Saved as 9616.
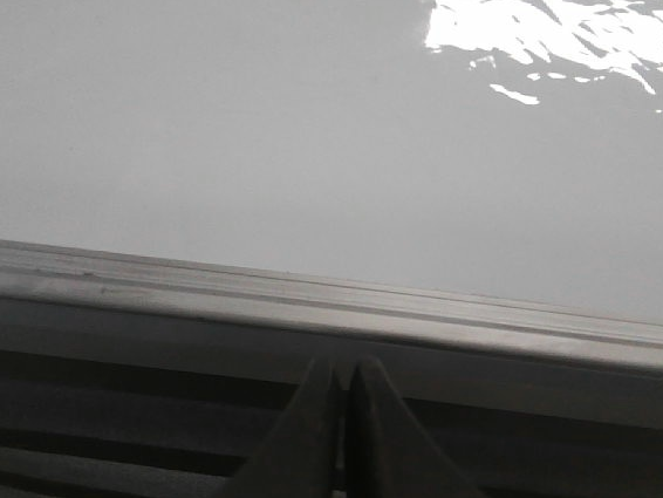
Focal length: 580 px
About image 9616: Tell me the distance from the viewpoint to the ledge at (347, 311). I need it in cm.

19.7 centimetres.

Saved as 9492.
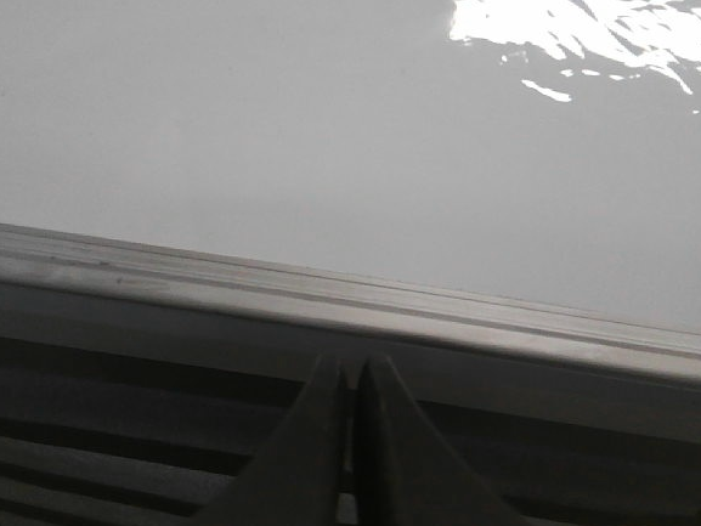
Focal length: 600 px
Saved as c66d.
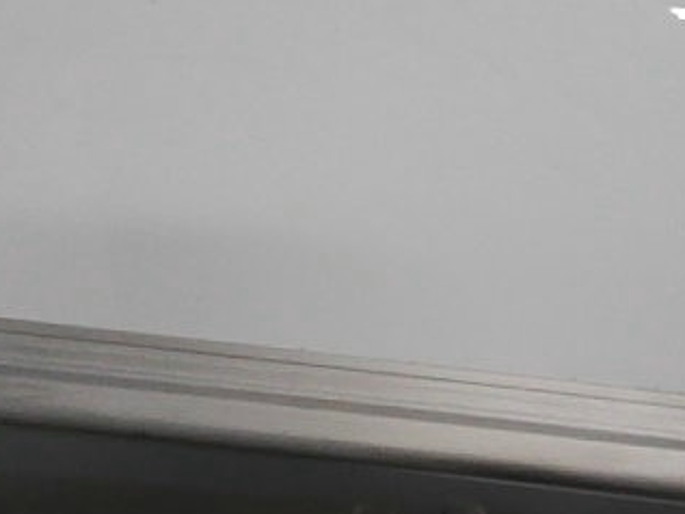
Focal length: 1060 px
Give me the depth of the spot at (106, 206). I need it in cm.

20.8 centimetres.

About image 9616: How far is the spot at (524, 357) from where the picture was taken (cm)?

19.4 centimetres.

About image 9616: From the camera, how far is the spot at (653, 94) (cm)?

20.4 centimetres.

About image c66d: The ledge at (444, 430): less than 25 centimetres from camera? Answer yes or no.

Yes.

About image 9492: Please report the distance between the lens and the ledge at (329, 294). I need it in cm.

20.2 centimetres.

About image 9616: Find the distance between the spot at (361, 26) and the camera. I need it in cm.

20.6 centimetres.

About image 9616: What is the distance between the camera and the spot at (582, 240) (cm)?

20.0 centimetres.

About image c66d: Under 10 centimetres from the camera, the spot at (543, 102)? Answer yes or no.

No.

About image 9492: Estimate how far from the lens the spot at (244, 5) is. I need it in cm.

20.4 centimetres.

